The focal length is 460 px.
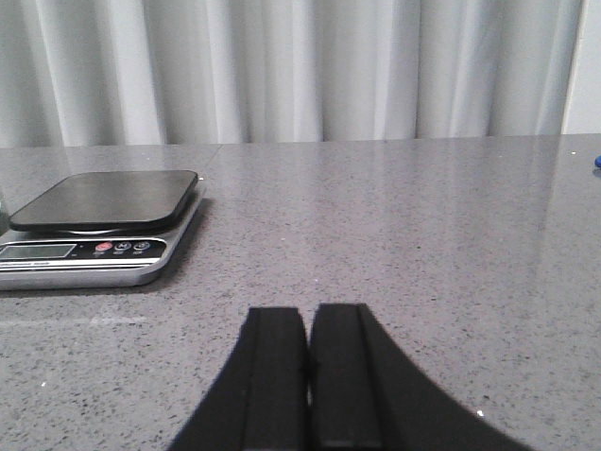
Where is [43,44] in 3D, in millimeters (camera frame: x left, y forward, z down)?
(406, 734, -286)

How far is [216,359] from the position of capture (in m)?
0.271

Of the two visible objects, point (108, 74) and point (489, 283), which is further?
point (108, 74)

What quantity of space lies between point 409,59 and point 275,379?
0.740 metres

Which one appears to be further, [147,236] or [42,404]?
[147,236]

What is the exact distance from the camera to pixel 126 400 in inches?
9.57

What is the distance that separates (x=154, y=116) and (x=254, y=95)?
171 mm

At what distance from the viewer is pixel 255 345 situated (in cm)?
9.5

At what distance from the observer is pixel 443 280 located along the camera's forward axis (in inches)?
13.73

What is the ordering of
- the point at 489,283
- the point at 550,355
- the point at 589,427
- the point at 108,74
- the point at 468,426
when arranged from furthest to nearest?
the point at 108,74 > the point at 489,283 > the point at 550,355 > the point at 589,427 > the point at 468,426

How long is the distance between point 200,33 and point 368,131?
317 mm

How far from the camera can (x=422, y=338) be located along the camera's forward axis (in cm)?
28.6

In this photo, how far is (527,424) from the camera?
22.3 centimetres

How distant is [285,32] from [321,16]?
0.061 metres

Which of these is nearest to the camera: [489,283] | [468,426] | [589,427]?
[468,426]

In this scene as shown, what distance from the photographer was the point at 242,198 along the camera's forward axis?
1.733ft

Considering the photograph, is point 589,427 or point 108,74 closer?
point 589,427

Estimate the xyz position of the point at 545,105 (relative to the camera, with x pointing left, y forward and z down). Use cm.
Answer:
(-40.6, 77.6, -19.9)

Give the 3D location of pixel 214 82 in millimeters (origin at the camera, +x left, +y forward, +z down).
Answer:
(142, 758, -234)

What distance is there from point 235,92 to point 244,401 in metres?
0.736

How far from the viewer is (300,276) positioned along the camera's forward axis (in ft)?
1.177

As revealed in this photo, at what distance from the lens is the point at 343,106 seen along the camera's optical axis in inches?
30.86

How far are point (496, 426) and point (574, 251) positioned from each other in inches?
8.85
